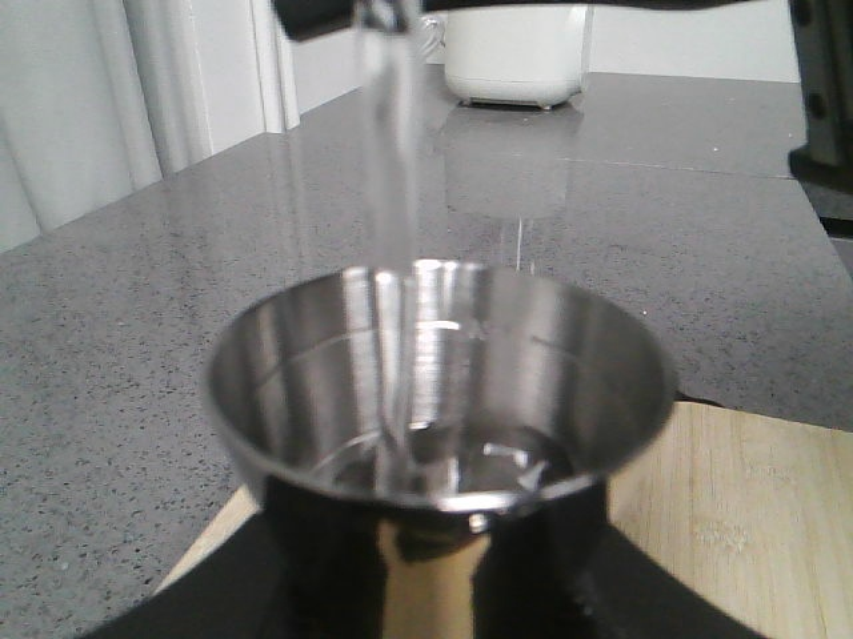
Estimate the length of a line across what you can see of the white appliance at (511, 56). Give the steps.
Real size: about 20.6 cm
Opposite edges: (445, 56), (585, 56)
Size in pixels = 585 - 445 = 140 px
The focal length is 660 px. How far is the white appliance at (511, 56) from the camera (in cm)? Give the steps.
Distance from the camera = focal length * real size / size in pixels = 660 * 20.6 / 140 = 97.1 cm
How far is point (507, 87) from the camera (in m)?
0.969
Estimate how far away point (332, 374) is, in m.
0.119
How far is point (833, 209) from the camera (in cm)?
71.2
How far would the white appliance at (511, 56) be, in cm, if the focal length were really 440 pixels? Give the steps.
Distance from the camera = focal length * real size / size in pixels = 440 * 20.6 / 140 = 64.7 cm
